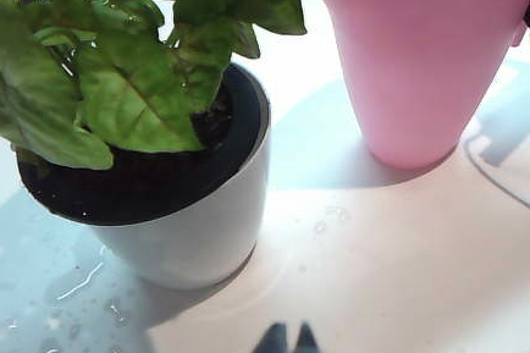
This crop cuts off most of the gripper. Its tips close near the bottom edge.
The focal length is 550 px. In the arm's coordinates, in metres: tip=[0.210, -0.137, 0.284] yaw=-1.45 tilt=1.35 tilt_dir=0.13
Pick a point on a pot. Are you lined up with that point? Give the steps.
Pot: at (182, 222)
Spot straight below the gripper: below the image
Gap right in the image ≈ -0.081 m
Gap up in the image ≈ 0.138 m
Image right, in the arm's axes = (cos(yaw), sin(yaw)) = (cos(-1.45), sin(-1.45)) = (0.121, -0.993)
Image up, in the arm's axes = (-sin(yaw), cos(yaw)) = (0.993, 0.121)
Move = gap right * image right + gap up * image up = -0.081 * (0.121, -0.993) + 0.138 * (0.993, 0.121) = (0.127, 0.097) m
Goal = tip + move = (0.210, -0.137) + (0.127, 0.097) = (0.337, -0.040) m
Length of the move = sqrt(0.127^2 + 0.097^2) = 0.160 m
Lined up (within 0.02 m)? 0.160 >= 0.02, so no
